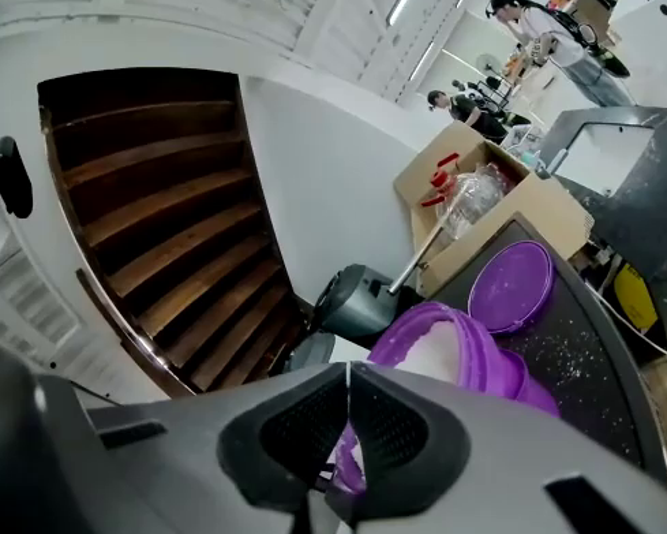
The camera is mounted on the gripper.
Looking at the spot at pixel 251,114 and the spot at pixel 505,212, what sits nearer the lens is the spot at pixel 505,212.
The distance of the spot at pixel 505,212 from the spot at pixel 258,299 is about 6.1 feet.
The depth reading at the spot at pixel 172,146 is 3.1 feet.
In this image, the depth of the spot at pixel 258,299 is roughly 6.0 feet.
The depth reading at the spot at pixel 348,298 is 4.0 feet.
